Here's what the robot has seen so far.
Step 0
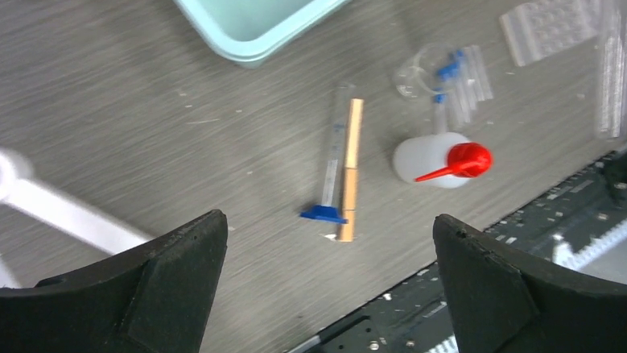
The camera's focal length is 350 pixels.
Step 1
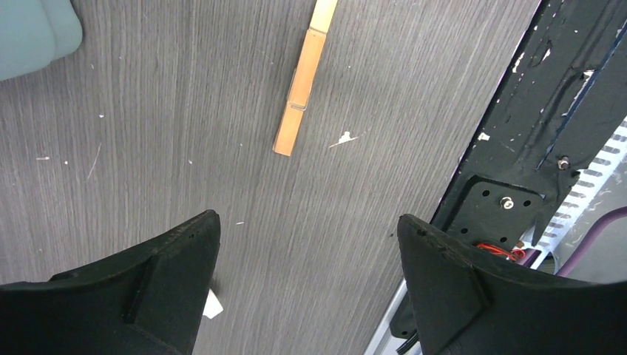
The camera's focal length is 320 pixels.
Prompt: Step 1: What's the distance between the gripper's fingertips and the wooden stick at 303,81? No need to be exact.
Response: 0.11 m

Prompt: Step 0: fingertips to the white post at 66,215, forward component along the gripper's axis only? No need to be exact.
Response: 0.11 m

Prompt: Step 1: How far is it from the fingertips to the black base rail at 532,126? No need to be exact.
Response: 0.21 m

